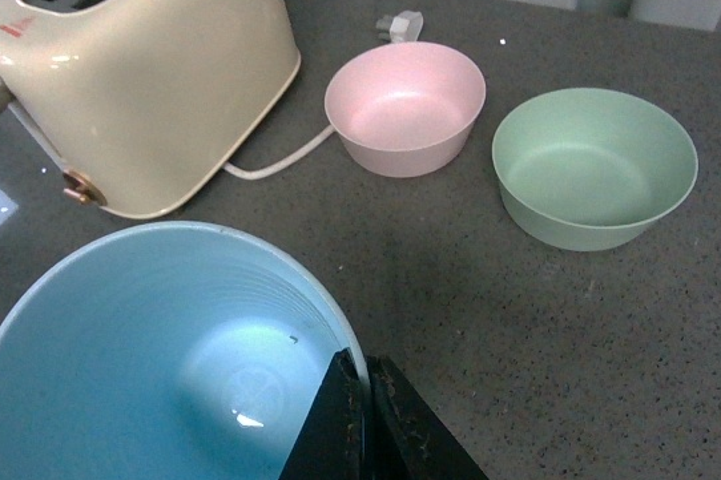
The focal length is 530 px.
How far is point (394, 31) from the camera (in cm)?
46.2
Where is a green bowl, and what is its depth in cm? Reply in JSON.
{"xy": [591, 166], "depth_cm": 37.0}
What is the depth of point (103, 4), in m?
0.31
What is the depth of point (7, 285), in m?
0.43
